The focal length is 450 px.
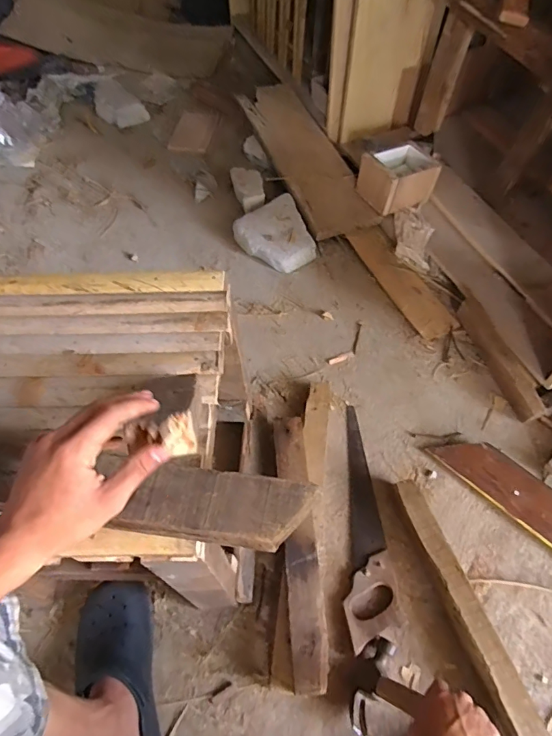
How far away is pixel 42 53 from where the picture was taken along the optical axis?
1.87 meters

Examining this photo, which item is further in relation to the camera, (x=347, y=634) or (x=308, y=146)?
(x=308, y=146)

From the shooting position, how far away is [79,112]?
165.8 centimetres

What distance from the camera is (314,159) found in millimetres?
1247

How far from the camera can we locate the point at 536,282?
102.8cm

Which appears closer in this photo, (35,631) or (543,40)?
(35,631)

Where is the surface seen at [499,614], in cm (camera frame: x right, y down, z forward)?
(36.9, 40.7, 74.0)

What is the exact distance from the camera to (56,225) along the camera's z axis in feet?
4.30

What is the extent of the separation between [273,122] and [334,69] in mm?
227

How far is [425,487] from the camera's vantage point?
0.85 metres

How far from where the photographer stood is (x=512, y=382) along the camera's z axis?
91.6 centimetres

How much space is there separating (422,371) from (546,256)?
43.6 centimetres

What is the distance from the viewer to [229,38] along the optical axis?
1803 millimetres

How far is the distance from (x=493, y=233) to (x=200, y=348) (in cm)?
88.5

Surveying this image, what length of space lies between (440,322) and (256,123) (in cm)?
83.7

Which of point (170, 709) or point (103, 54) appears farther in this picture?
point (103, 54)

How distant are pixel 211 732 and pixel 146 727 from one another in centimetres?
10.3

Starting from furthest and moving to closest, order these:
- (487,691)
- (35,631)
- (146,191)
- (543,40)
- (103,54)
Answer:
1. (103,54)
2. (146,191)
3. (543,40)
4. (35,631)
5. (487,691)

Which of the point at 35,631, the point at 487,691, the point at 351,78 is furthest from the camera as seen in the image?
the point at 351,78

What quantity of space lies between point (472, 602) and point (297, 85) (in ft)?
5.15

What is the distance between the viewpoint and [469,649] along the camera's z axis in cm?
67.4

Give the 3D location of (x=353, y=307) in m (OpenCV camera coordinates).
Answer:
(0.188, -0.148, 1.091)

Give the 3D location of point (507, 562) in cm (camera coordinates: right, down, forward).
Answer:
(39.9, 33.5, 77.4)
